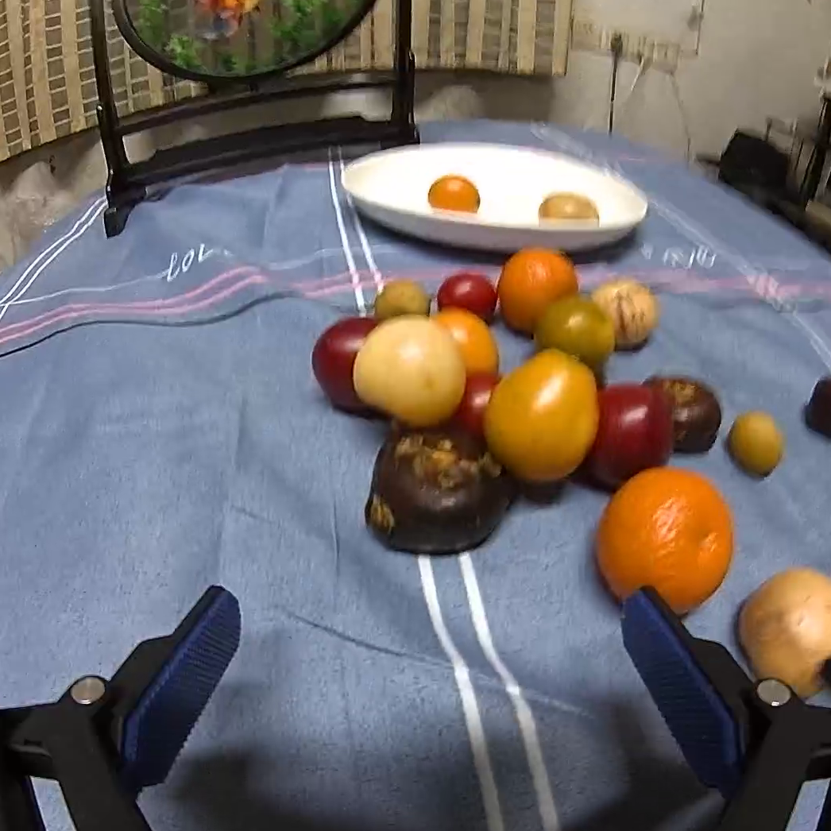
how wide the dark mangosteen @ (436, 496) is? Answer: 5.0 centimetres
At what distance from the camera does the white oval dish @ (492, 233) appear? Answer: 28.5 centimetres
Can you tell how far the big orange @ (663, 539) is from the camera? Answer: 12.5 centimetres
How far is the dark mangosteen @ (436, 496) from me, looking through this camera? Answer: 15.2 centimetres
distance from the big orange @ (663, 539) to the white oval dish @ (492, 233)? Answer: 22.9 centimetres
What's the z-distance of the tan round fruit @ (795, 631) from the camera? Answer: 11.0 centimetres
